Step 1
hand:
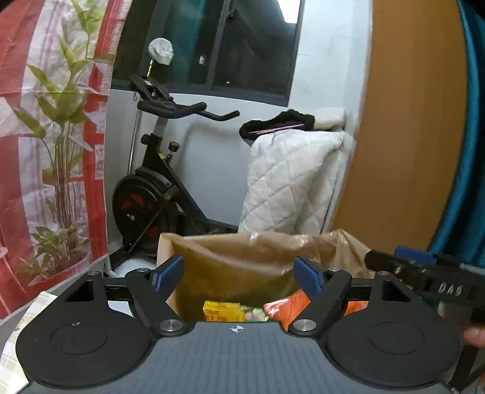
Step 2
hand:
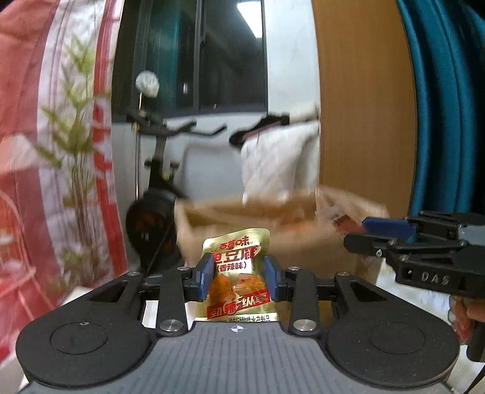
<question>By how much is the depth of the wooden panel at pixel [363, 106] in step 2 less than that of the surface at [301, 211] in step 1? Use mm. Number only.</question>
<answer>176</answer>
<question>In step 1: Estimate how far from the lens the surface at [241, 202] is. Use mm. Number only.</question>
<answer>1257</answer>
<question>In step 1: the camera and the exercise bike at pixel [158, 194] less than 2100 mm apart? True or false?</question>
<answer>True.</answer>
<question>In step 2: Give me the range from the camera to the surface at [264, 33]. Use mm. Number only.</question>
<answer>1092</answer>
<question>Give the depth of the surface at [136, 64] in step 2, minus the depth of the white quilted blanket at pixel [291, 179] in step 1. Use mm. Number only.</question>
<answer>784</answer>
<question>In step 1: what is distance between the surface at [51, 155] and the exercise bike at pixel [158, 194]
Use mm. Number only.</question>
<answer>552</answer>
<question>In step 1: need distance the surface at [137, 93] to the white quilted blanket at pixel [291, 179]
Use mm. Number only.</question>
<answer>881</answer>
